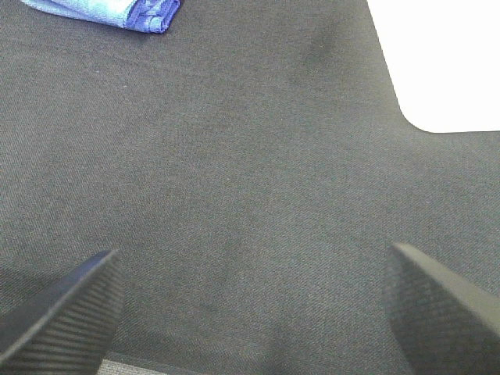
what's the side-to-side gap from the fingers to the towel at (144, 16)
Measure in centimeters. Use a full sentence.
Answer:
The left-right offset of the towel at (144, 16) with respect to the end effector is 10.8 centimeters to the left.
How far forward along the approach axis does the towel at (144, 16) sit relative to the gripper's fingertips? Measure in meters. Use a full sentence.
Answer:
The forward offset of the towel at (144, 16) from the gripper's fingertips along the gripper's axis is 0.369 meters.
